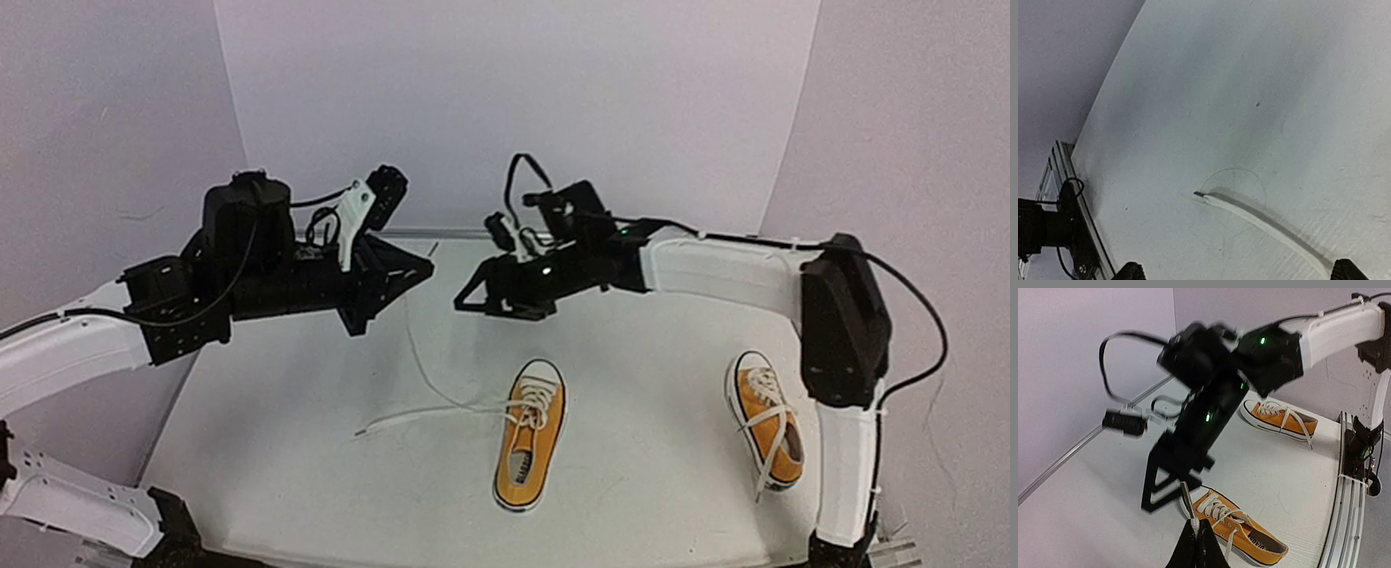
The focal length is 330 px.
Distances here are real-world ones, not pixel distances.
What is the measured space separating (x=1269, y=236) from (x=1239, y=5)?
25.6 centimetres

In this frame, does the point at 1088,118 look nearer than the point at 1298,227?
No

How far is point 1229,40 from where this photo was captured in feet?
1.18

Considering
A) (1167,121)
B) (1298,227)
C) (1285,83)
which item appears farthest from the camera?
(1167,121)

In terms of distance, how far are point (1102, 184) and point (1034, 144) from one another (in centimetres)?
21.5

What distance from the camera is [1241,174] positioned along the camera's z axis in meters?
0.32

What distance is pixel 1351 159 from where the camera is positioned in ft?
0.78

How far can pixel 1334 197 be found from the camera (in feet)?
0.79

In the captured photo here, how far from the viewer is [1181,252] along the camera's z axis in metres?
0.36

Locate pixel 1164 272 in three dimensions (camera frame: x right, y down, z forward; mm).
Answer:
(-50, 161, 376)

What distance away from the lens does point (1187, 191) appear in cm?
36.7

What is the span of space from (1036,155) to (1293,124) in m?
0.56

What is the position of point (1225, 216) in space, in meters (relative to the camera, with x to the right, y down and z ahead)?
(0.020, 0.076, 0.321)

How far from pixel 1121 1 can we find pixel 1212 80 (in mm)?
291

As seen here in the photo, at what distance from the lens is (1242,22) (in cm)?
34.8

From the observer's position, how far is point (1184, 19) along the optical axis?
0.43 m

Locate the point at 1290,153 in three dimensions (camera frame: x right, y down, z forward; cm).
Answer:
(7.5, 1.2, 27.8)

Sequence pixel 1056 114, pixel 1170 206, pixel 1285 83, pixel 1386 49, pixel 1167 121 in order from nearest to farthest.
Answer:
pixel 1386 49 < pixel 1285 83 < pixel 1170 206 < pixel 1167 121 < pixel 1056 114

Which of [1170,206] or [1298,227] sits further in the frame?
[1170,206]

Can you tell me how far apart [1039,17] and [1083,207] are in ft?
1.10

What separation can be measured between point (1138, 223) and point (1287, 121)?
0.26 metres

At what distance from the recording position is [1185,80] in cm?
40.2
